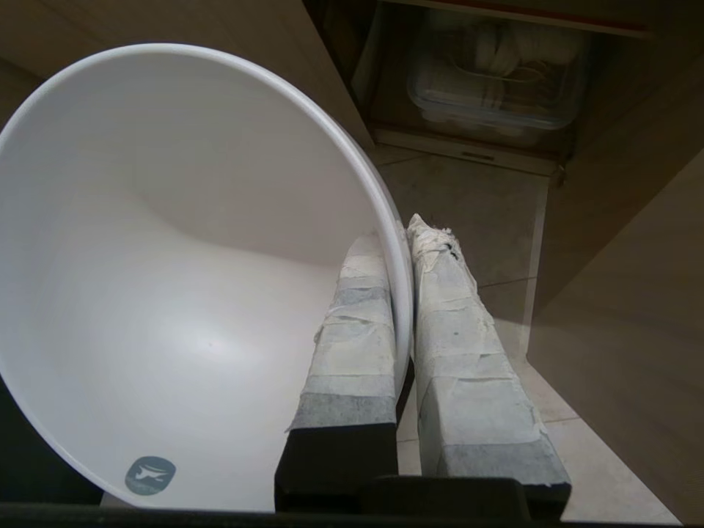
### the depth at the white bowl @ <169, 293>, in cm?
16.8 centimetres from the camera.

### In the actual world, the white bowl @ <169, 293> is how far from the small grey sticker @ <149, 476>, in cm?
I'd say 6.0 centimetres.

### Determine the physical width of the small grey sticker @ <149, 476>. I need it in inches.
Best guess: 0.5 inches.

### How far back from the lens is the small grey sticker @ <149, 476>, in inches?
Looks like 5.4 inches.

